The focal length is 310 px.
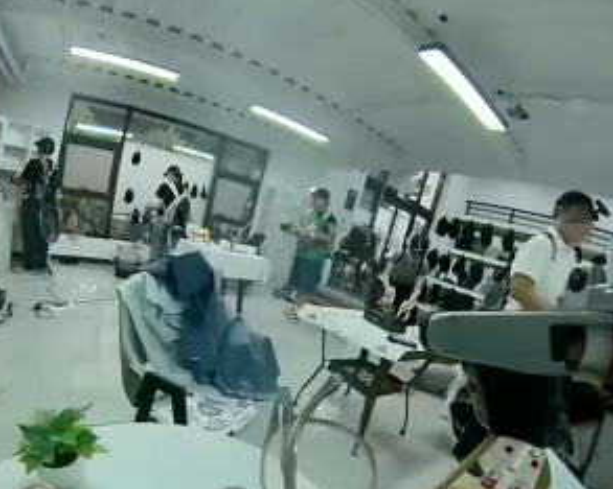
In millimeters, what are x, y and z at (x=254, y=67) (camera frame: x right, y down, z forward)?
(-534, -1961, 3455)

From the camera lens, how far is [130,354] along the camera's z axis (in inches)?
26.39

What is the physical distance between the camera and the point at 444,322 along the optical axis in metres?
0.163

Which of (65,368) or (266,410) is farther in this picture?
(65,368)

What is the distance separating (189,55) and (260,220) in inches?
92.30

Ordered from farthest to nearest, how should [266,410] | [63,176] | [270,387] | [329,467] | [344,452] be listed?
[63,176] > [344,452] > [329,467] > [270,387] > [266,410]

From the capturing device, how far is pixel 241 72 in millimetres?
3502

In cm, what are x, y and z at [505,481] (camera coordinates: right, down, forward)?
(77.9, 82.2, 85.4)

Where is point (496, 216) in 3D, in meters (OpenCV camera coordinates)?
(3.705, -0.712, 5.964)

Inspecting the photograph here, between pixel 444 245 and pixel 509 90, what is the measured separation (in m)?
1.711

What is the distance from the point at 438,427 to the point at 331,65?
332.6 cm

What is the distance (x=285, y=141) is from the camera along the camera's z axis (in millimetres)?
5167

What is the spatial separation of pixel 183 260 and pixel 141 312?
195 mm

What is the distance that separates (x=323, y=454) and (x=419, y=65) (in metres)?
3.056

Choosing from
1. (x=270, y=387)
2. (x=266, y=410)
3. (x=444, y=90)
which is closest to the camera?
(x=266, y=410)

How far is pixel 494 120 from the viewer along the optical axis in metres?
2.429

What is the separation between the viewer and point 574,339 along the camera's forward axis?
129mm

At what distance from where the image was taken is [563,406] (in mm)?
152

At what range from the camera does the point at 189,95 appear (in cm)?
447.9

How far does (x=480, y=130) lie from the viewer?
3.303 m

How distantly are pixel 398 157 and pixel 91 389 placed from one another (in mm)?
4767

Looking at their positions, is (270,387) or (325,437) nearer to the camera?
(270,387)

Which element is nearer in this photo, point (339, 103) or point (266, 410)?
point (266, 410)
